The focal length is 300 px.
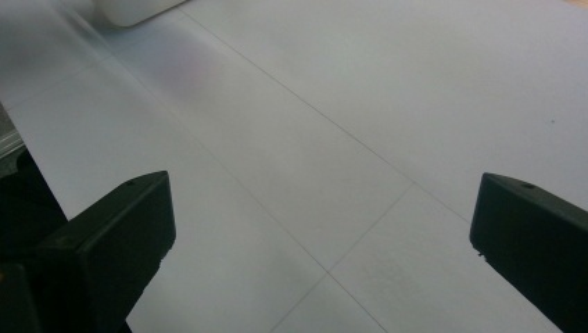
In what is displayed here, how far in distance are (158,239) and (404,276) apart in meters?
0.161

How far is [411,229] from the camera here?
0.673ft

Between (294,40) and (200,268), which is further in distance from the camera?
(294,40)

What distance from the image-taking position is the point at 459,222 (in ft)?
0.677

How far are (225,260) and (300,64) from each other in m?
0.194

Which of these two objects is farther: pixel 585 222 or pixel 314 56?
pixel 314 56

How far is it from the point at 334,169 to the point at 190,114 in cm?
13.6

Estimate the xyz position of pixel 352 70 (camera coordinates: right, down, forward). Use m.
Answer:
(0.057, -0.092, 0.288)

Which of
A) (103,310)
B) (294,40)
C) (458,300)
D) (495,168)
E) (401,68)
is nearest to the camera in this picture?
(103,310)

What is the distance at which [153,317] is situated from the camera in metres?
0.184

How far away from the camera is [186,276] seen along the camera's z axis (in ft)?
0.642

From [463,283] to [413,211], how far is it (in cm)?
5.3

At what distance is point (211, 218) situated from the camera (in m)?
0.216

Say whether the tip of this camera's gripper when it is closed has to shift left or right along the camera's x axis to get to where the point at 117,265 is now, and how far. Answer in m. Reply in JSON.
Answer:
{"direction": "left", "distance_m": 0.046}

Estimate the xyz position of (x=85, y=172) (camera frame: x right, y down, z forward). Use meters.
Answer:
(-0.167, 0.005, 0.240)

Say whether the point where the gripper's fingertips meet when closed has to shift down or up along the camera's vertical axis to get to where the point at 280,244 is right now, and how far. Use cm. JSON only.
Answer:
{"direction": "down", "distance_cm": 4.7}

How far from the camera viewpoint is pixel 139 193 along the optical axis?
0.074m

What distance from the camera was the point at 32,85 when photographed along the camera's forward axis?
29.4 cm

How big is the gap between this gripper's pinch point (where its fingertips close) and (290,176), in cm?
11.8

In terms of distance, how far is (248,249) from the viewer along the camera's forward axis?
20.3cm

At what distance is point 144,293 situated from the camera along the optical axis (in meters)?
0.192

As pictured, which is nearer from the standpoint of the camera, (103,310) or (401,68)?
(103,310)

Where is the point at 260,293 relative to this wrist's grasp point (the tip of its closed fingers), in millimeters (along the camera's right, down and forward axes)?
(-30, 73, 77)

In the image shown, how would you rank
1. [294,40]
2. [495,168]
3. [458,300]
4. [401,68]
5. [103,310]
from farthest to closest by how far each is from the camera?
[294,40] → [401,68] → [495,168] → [458,300] → [103,310]

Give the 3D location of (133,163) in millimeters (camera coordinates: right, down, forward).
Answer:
(-129, -2, 242)

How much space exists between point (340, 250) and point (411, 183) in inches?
2.92

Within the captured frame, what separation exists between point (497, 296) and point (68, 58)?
1.399 feet
